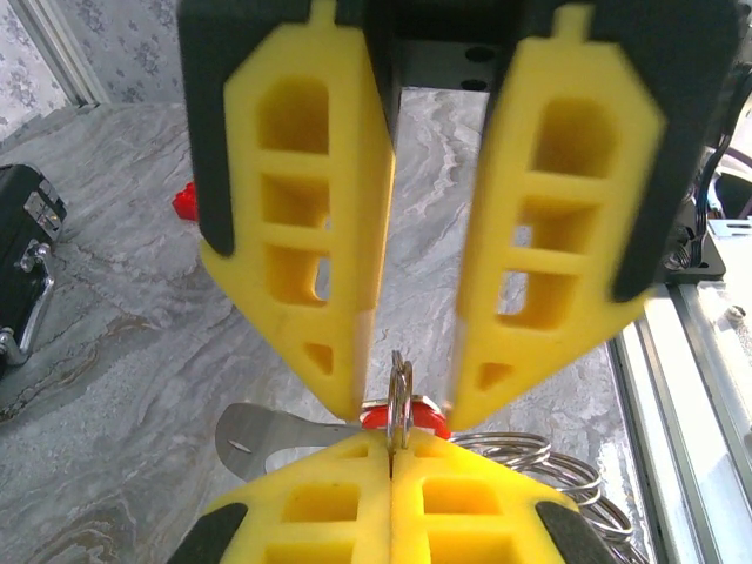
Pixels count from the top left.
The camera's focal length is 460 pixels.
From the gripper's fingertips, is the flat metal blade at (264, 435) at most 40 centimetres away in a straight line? yep
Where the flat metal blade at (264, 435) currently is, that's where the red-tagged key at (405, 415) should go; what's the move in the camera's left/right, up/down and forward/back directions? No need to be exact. 8 centimetres to the left, 7 centimetres down, 19 centimetres forward
